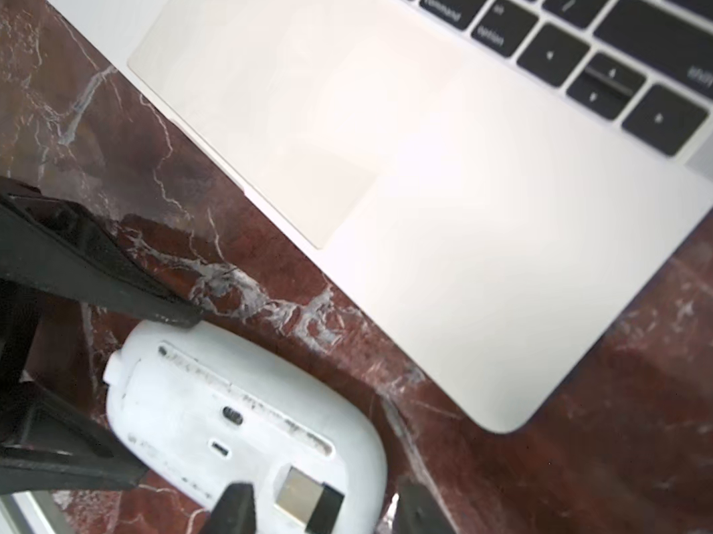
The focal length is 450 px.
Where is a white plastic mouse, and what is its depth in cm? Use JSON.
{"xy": [215, 410], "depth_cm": 15.6}
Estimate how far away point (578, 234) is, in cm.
13.9
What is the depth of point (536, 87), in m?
0.149
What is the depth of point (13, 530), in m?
0.216
